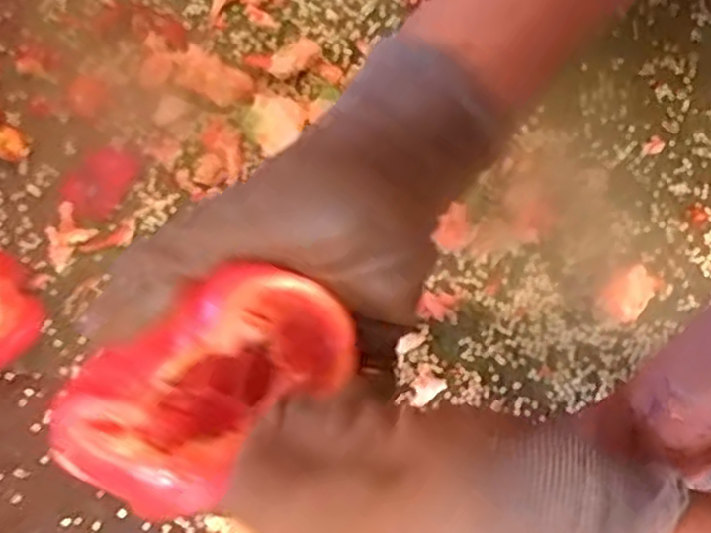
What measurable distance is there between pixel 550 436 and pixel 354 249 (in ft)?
0.341

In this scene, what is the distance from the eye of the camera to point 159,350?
299 mm

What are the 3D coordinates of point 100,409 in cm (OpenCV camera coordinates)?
(-8.0, 4.8, 28.4)

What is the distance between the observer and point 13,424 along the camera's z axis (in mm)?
523

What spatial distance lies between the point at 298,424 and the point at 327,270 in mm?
64

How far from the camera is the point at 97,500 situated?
1.621 ft

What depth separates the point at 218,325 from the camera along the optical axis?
288mm

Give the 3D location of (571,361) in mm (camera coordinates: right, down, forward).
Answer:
(132, 58, 463)

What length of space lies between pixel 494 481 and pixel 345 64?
15.74 inches

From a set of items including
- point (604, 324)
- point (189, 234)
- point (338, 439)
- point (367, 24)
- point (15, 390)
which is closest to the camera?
point (338, 439)

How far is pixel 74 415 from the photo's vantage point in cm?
28.0

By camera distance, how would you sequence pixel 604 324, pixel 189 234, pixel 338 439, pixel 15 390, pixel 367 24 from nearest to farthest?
pixel 338 439
pixel 189 234
pixel 604 324
pixel 15 390
pixel 367 24

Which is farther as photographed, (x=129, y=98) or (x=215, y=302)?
(x=129, y=98)

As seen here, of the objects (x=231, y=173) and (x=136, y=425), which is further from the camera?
(x=231, y=173)

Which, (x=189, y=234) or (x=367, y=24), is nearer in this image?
(x=189, y=234)

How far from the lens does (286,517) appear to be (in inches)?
9.21

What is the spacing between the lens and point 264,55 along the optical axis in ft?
1.923

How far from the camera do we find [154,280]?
0.283 m

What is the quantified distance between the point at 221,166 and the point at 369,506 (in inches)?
14.16

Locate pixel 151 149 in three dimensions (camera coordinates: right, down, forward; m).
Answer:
(-0.126, -0.076, 0.565)

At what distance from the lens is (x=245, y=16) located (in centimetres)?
60.0

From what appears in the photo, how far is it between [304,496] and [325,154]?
12.2 centimetres

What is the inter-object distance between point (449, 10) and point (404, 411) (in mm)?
156
